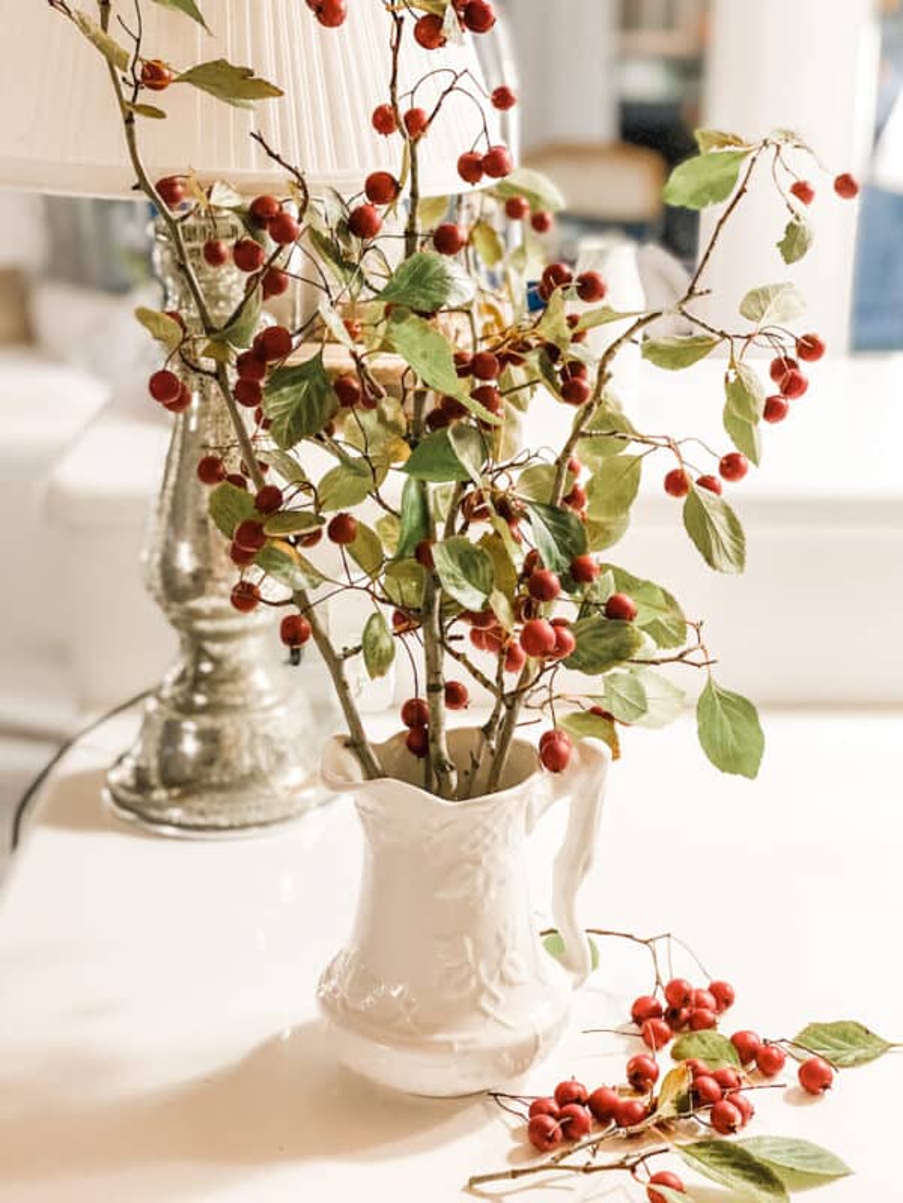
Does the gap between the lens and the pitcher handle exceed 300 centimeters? No
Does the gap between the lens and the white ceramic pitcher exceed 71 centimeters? Yes
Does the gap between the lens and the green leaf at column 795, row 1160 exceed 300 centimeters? No
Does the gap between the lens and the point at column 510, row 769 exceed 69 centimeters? Yes
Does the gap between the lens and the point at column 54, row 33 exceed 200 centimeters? No
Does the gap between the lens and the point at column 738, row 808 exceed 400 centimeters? No
